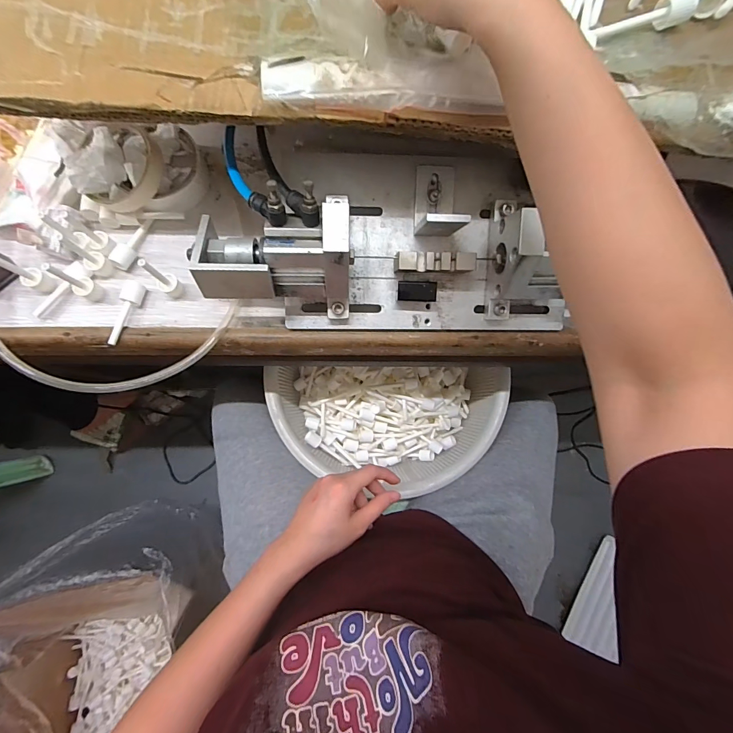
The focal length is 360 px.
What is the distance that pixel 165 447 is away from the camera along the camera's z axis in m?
1.034

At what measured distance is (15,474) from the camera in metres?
0.920

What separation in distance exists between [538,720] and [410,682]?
2.81 inches

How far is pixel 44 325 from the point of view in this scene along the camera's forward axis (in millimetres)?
366

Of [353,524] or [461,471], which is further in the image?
[461,471]

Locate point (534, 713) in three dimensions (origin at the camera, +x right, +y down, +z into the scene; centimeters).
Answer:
(9.2, 19.0, 19.9)

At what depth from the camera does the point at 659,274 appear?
0.168 meters

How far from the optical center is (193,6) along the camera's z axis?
0.859ft

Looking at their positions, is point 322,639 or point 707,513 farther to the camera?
point 322,639

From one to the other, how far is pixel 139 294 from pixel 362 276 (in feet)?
0.727

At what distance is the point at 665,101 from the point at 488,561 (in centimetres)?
45.4

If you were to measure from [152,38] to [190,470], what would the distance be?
102.6cm

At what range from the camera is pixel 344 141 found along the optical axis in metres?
0.361

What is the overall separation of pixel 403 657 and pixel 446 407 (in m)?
0.392

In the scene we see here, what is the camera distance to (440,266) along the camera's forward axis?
0.325 meters

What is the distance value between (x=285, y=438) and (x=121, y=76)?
40.7 cm

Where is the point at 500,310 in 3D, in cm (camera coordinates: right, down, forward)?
(12.9, -5.4, 35.1)

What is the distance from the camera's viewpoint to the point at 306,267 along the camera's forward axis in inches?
11.83

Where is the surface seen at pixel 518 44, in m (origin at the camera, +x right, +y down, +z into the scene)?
(0.075, -0.159, 0.180)

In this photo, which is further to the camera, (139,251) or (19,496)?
(19,496)

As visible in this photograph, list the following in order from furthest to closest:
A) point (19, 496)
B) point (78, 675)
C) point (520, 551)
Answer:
1. point (19, 496)
2. point (78, 675)
3. point (520, 551)

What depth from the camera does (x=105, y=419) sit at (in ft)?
3.063

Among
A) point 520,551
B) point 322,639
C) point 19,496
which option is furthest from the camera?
point 19,496
